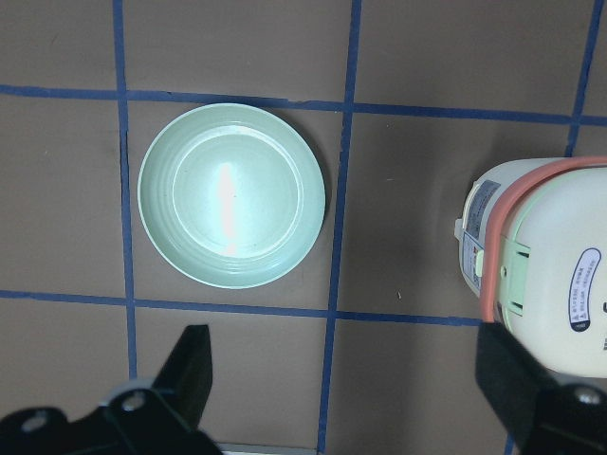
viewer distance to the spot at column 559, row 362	32.1 cm
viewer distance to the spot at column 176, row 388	11.2 cm
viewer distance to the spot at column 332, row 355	52.1 cm
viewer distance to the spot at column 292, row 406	53.3 cm
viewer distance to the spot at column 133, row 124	48.0 cm
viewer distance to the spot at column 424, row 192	48.6 cm
